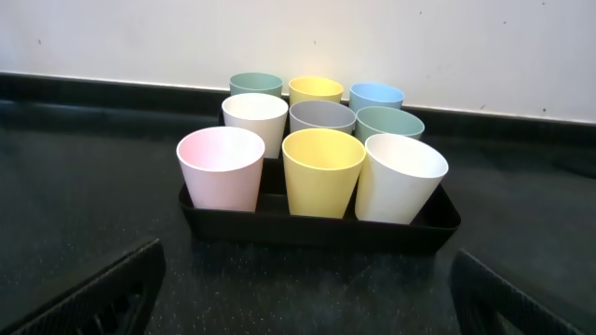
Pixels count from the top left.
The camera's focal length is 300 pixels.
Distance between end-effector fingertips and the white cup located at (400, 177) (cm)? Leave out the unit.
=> 18.2
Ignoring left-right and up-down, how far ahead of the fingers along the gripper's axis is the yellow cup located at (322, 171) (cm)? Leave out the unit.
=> 15.5
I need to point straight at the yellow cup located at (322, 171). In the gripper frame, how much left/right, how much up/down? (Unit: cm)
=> 1.6 to the right; 4.0 down
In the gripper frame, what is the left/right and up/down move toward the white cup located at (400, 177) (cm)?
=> 8.1 to the right; 4.4 down
